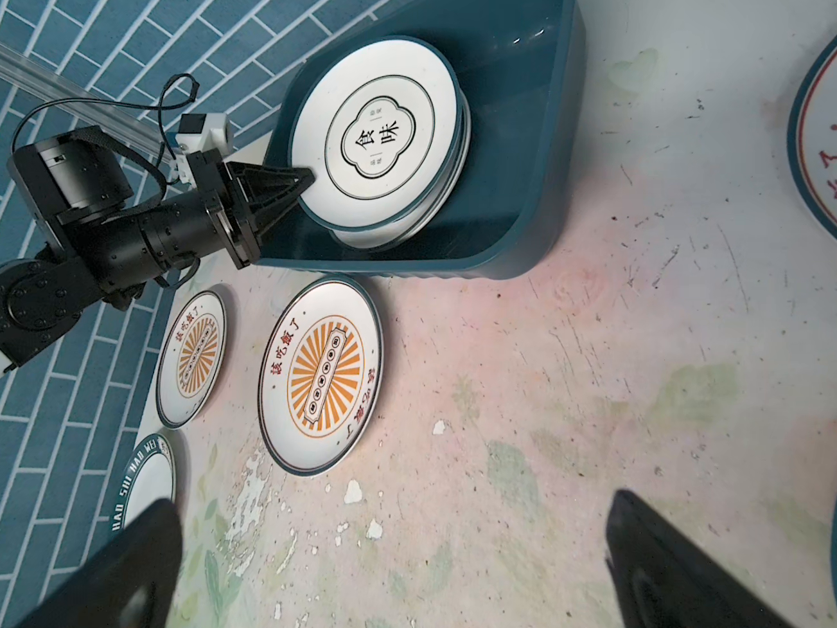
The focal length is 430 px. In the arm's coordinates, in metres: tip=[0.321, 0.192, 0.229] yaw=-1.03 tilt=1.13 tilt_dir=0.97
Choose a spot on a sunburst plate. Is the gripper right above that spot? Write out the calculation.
Sunburst plate: at (323, 383)
Going straight down, the gripper lands at: (641, 519)
Gap right in the picture ≈ -0.258 m
Gap up in the picture ≈ 0.113 m
Picture right, in the arm's axes = (cos(yaw), sin(yaw)) = (cos(-1.03), sin(-1.03)) = (0.515, -0.857)
Picture up, in the arm's axes = (-sin(yaw), cos(yaw)) = (0.857, 0.515)
Move = gap right · picture right + gap up · picture up = -0.258 · (0.515, -0.857) + 0.113 · (0.857, 0.515) = (-0.036, 0.279) m
Goal = tip + move = (0.321, 0.192) + (-0.036, 0.279) = (0.285, 0.471) m
Length of the move = √((-0.036)² + 0.279²) = 0.281 m
Lined up (within 0.02 m)? 0.281 ≥ 0.02, so no
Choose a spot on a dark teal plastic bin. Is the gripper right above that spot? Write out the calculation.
Dark teal plastic bin: at (527, 65)
Going straight down, the gripper lands at: (641, 519)
Gap right in the picture ≈ 0.000 m
Gap up in the picture ≈ 0.330 m
Picture right, in the arm's axes = (cos(yaw), sin(yaw)) = (cos(-1.03), sin(-1.03)) = (0.515, -0.857)
Picture up, in the arm's axes = (-sin(yaw), cos(yaw)) = (0.857, 0.515)
Move = gap right · picture right + gap up · picture up = 0.000 · (0.515, -0.857) + 0.330 · (0.857, 0.515) = (0.283, 0.170) m
Goal = tip + move = (0.321, 0.192) + (0.283, 0.170) = (0.604, 0.362) m
Length of the move = √(0.283² + 0.170²) = 0.330 m
Lined up (within 0.02 m)? 0.330 ≥ 0.02, so no
